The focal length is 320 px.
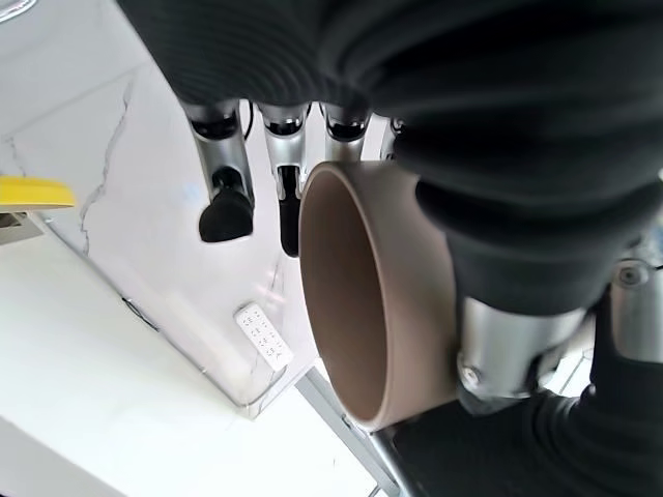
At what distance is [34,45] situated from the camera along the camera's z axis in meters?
0.576

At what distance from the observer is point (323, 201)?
0.488 feet

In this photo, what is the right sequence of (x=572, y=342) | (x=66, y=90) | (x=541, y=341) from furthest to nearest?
(x=66, y=90) → (x=572, y=342) → (x=541, y=341)

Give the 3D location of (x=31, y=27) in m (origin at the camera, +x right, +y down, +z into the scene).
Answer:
(-0.564, -0.444, 0.570)

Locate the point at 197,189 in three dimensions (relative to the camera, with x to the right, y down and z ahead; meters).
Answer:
(-0.333, -0.185, 0.762)

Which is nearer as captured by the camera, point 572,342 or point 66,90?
point 572,342

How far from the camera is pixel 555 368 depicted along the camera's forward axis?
0.095 metres

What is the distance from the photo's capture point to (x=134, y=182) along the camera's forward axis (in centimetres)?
69.2

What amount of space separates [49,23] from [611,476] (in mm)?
949

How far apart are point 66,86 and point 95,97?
4.8cm

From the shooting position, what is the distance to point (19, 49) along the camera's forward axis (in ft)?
1.853

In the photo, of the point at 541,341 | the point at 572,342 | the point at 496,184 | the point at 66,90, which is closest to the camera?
the point at 496,184

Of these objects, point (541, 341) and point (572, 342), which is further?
point (572, 342)

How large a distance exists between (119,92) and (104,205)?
235mm

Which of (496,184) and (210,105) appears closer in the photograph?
(496,184)

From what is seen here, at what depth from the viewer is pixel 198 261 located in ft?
2.573

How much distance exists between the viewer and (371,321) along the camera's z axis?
18.1 centimetres

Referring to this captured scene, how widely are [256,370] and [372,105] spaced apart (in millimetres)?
931

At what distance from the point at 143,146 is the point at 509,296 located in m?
0.816

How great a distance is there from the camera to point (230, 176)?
12.4 centimetres

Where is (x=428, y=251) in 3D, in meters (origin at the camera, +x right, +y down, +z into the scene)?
(0.028, -0.005, 0.097)

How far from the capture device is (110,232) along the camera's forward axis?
2.234 ft
